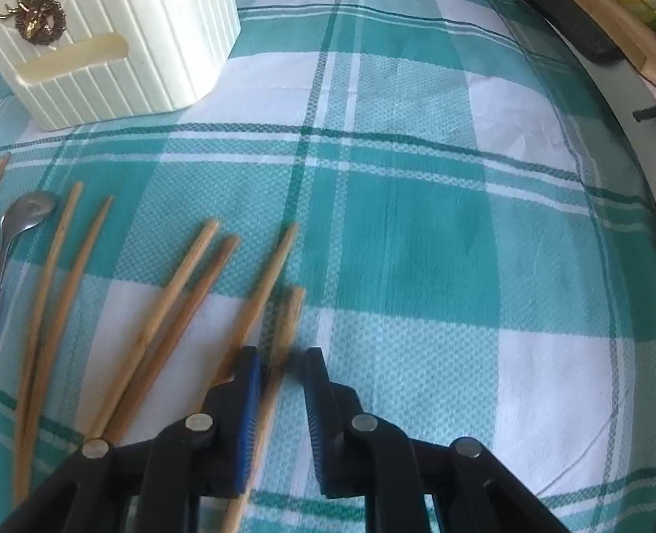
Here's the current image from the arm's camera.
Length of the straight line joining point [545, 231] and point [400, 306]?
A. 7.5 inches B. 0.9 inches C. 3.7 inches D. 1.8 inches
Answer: C.
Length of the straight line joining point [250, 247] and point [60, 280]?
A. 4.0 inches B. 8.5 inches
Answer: A.
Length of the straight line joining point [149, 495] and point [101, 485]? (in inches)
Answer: 0.5 inches
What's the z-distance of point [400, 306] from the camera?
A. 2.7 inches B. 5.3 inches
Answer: B.
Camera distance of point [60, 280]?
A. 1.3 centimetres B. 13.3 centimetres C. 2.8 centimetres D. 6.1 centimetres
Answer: B.
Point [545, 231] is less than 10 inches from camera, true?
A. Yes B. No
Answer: A.
